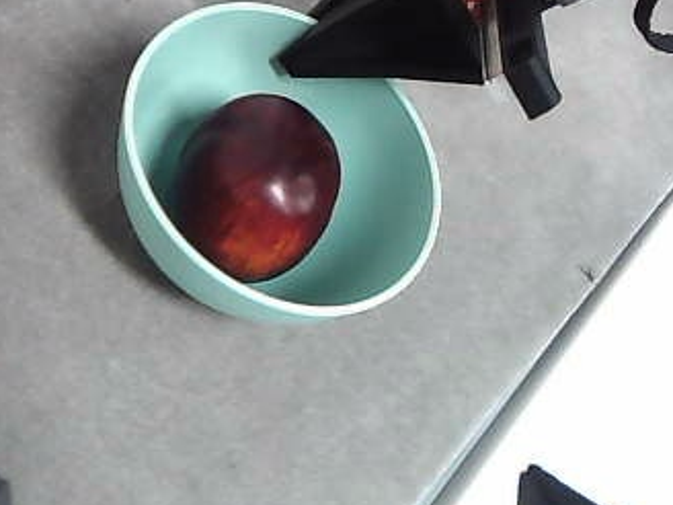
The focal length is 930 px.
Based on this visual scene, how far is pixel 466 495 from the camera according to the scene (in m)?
0.366

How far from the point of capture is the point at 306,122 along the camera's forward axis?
32.7 centimetres

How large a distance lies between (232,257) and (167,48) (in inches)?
2.99

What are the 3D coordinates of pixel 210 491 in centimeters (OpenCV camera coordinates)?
(-4.3, 8.2, 31.6)

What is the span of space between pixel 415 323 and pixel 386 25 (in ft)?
0.406

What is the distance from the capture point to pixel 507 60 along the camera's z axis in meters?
0.314

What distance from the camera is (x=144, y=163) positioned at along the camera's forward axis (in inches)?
13.48

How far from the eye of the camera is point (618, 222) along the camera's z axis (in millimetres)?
474

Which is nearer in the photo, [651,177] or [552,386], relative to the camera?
[552,386]

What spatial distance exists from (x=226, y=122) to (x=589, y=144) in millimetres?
238

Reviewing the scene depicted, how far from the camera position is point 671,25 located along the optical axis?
1.861 ft

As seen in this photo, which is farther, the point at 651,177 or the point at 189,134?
the point at 651,177

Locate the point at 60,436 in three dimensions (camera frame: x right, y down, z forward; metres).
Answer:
(-0.090, 0.060, 0.299)

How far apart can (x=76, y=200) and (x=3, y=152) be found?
3.1 cm

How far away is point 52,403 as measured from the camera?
0.301 m

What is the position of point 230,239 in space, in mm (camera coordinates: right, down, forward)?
(-36, -5, 314)

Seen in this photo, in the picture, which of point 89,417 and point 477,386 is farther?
point 477,386

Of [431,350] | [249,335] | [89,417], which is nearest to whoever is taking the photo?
[89,417]

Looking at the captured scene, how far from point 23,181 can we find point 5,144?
1.6 cm

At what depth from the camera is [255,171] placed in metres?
0.310

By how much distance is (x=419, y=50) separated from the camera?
0.334m

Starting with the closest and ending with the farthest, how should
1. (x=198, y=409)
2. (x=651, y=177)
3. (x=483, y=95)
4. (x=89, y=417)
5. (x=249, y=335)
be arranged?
(x=89, y=417) < (x=198, y=409) < (x=249, y=335) < (x=483, y=95) < (x=651, y=177)

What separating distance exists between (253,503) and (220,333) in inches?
2.48
